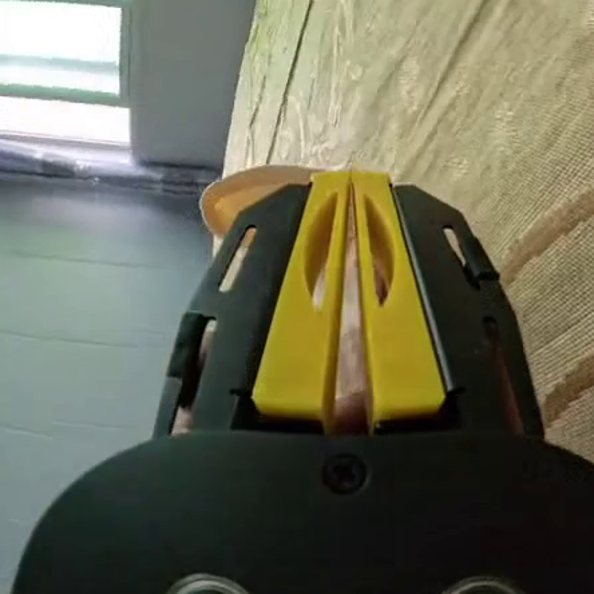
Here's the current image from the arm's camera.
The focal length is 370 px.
* **camera proximity the point at x=391, y=142 vs the point at x=171, y=95:** The point at x=391, y=142.
* **the point at x=163, y=249 camera depth:** 2.8 meters.
* **distance from camera to the point at x=167, y=195:** 3.0 meters.
* **the point at x=171, y=253 camera distance:** 2.8 meters.
* **distance from camera to the point at x=86, y=38:** 1.8 meters.
* **the point at x=117, y=171 distance to camera:** 2.6 meters.
